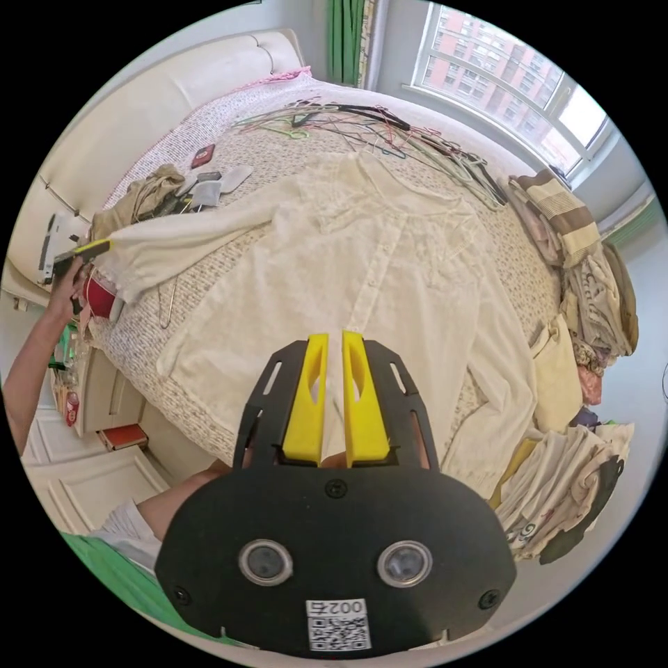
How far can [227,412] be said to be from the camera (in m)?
0.33

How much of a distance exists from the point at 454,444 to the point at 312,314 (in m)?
0.39

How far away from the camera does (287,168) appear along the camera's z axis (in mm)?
446

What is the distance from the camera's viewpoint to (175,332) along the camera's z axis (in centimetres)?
33.6

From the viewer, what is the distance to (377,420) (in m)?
0.07

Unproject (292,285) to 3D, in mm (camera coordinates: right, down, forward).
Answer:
(-81, -100, 353)

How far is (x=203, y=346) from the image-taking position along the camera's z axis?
341mm

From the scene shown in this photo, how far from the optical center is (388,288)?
372mm

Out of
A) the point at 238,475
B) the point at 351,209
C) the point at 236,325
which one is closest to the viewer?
the point at 238,475

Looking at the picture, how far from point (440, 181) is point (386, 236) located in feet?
1.24

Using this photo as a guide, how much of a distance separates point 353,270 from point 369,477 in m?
0.37

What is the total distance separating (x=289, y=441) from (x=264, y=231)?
1.502ft

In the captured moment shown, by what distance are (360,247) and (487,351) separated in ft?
1.18

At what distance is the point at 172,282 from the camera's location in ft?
1.18

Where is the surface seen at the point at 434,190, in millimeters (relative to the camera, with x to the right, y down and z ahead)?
(300, -451, 448)

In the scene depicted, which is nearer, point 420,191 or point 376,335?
point 376,335

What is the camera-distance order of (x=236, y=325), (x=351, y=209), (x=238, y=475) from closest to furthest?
(x=238, y=475) → (x=236, y=325) → (x=351, y=209)

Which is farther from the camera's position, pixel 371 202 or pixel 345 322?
pixel 371 202

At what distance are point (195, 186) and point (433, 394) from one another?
830 millimetres

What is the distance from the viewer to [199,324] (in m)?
0.34

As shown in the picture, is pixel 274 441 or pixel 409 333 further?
pixel 409 333

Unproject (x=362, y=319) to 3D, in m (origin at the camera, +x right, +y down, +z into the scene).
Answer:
(0.048, -0.036, 0.358)

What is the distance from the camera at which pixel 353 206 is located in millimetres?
413
